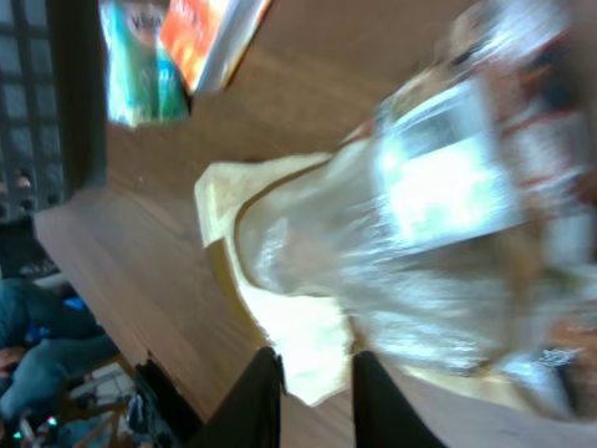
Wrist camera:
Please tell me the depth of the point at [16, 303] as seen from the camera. 1802 millimetres
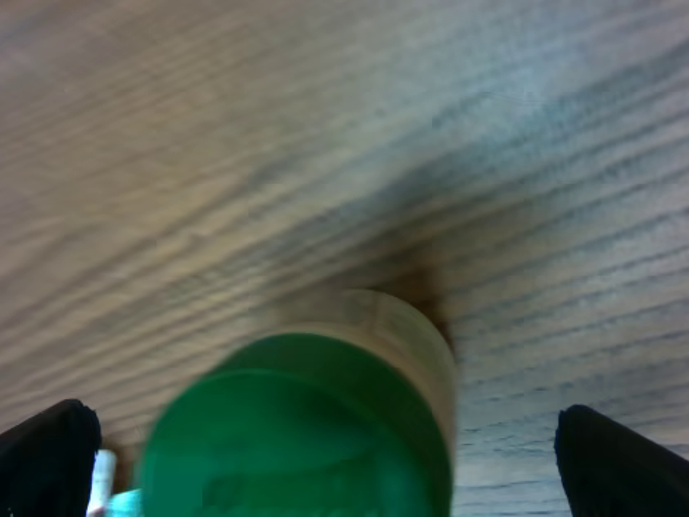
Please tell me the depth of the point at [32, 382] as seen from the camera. 215 millimetres
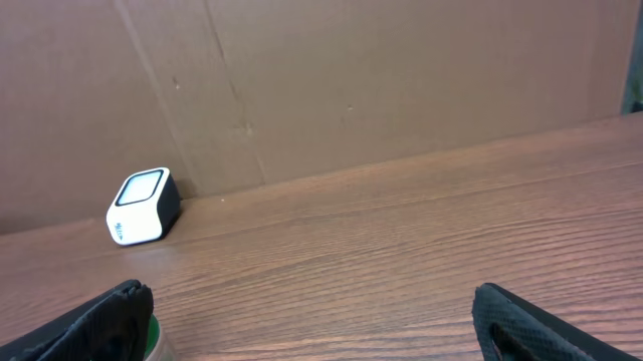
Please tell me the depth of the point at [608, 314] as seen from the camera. 263 millimetres
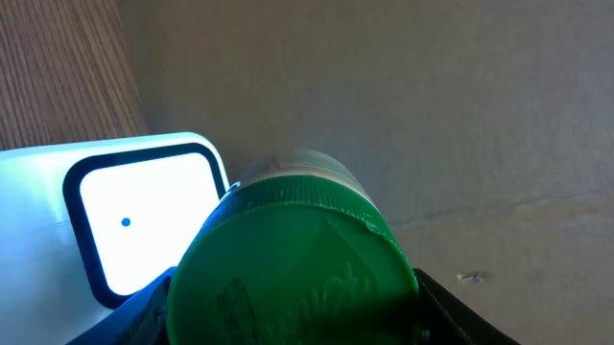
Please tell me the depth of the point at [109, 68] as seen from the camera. 248 millimetres
